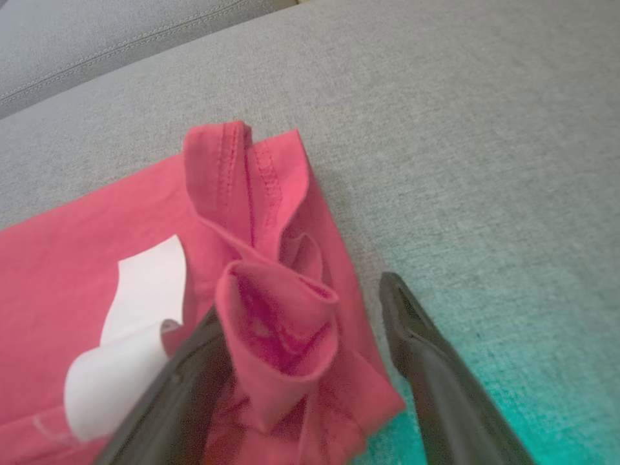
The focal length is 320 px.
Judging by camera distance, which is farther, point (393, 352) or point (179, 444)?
point (393, 352)

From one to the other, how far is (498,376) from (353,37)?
185mm

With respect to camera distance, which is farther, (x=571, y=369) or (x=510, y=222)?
(x=510, y=222)

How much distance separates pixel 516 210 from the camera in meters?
0.104

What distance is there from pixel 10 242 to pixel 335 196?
0.435 feet

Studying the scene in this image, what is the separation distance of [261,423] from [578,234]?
0.107 m

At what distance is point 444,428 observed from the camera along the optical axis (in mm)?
59

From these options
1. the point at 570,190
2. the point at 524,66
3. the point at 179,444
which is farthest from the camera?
the point at 524,66

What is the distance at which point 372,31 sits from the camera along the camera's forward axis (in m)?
0.188

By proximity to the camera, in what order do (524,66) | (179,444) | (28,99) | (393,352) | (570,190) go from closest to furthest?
1. (179,444)
2. (393,352)
3. (570,190)
4. (524,66)
5. (28,99)

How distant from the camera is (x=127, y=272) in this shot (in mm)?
107

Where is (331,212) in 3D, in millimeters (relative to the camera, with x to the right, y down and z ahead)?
(8, -7, 117)

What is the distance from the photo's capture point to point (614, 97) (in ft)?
0.407

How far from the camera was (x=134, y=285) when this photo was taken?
103mm

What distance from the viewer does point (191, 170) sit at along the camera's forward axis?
0.104 meters

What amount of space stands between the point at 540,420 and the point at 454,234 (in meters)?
0.055

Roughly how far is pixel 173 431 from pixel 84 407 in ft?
0.093

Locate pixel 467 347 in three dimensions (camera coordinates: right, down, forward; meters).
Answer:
(0.043, 0.031, 0.085)

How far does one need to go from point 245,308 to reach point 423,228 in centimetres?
6.3

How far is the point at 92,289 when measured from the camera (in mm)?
108

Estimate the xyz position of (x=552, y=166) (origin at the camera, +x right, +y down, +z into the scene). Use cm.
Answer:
(8.4, -2.3, 11.1)

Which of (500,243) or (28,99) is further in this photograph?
(28,99)

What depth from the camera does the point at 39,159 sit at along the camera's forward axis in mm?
182
